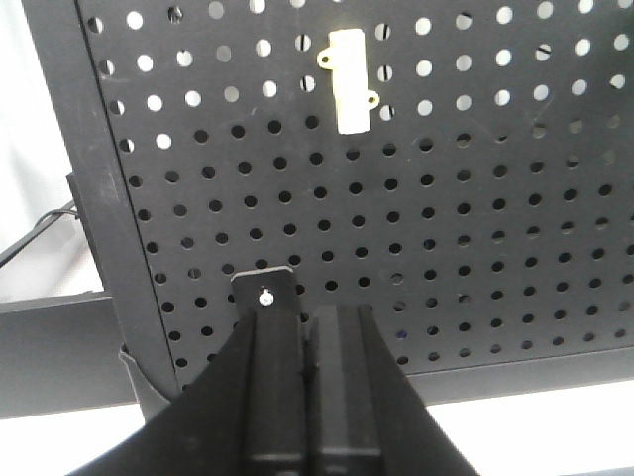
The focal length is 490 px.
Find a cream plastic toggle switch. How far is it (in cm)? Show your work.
Position in the image: (349, 80)
Edge pixels: (336, 31), (360, 133)
Size in pixels = sqrt((360 - 336)^2 + (133 - 31)^2) = 105 px
True size ≈ 3.9 cm
Distance = focal length * true size / size in pixels = 490 * 3.9 / 105 = 18.2 cm
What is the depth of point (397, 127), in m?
0.201
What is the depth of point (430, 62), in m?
0.194
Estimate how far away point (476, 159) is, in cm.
20.6
